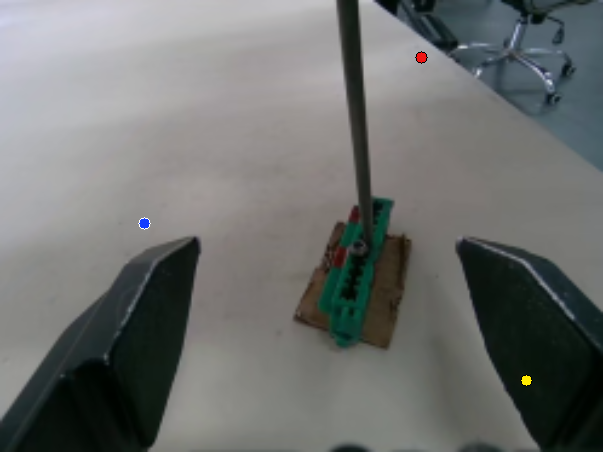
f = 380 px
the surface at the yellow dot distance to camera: 7.2 cm
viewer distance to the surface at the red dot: 23.3 cm
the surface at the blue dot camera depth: 14.3 cm
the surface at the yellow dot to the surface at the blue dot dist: 12.8 cm
